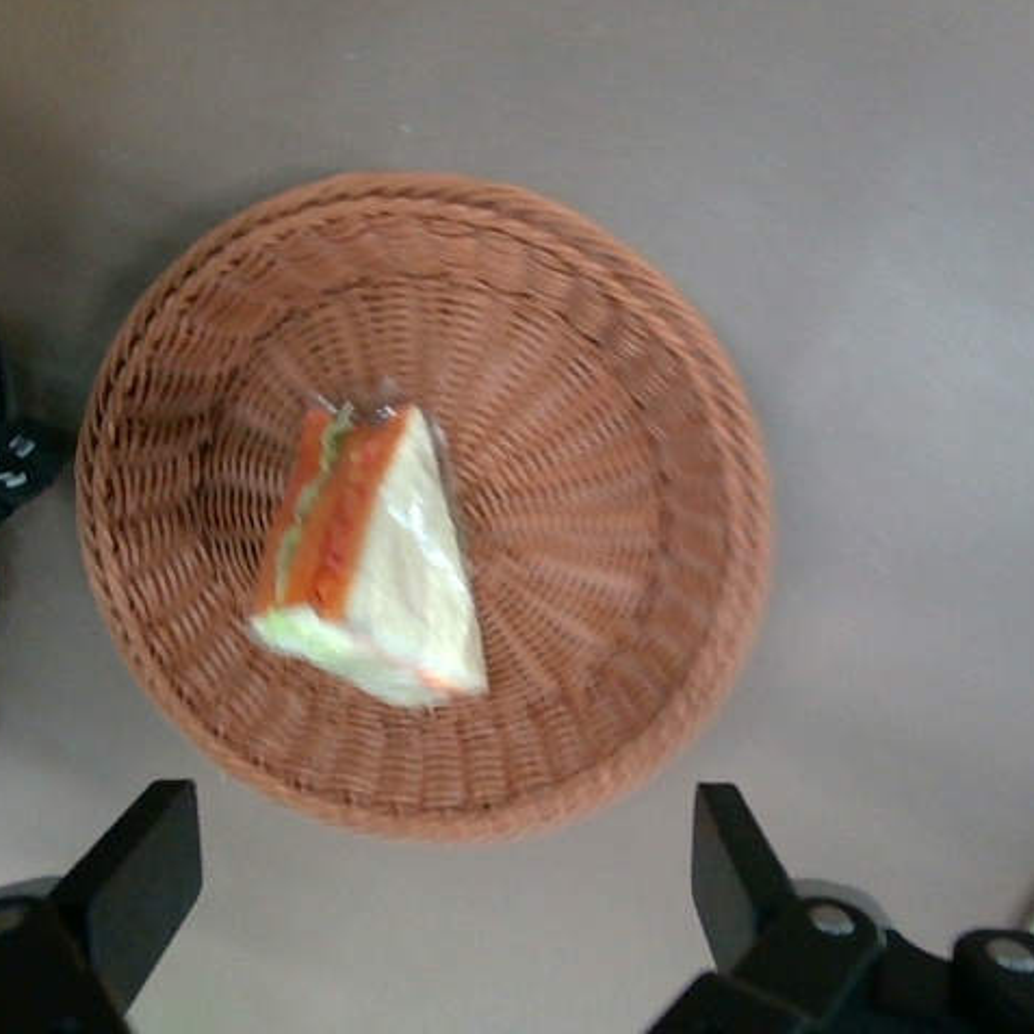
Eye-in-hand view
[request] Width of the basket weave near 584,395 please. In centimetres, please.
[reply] 28.8 cm
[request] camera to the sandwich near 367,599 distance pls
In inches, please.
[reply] 11.4 in
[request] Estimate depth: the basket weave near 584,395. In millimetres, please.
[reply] 371 mm
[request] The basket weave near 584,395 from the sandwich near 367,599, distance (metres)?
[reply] 0.142 m
